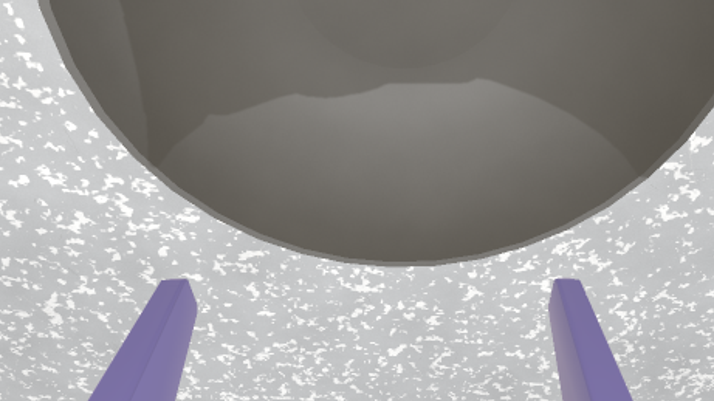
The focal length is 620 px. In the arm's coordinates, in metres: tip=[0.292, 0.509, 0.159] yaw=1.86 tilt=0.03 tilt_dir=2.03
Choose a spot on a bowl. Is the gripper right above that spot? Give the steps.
Bowl: pixel (401, 13)
Where the gripper would land: (379, 57)
Gap right in the image: about 0.009 m
Gap up in the image: about 0.018 m
Image right, in the arm's axes = (cos(yaw), sin(yaw)) = (cos(1.86), sin(1.86)) = (-0.285, 0.958)
Image up, in the arm's axes = (-sin(yaw), cos(yaw)) = (-0.958, -0.285)
Move = gap right * image right + gap up * image up = 0.009 * (-0.285, 0.958) + 0.018 * (-0.958, -0.285) = (-0.020, 0.003) m
Target = tip + move = (0.292, 0.509) + (-0.020, 0.003) = (0.272, 0.512) m
Distance to move = sqrt((-0.020)^2 + 0.003^2) = 0.02022 m
Lined up (within 0.02 m)? 0.02022 >= 0.02, so no
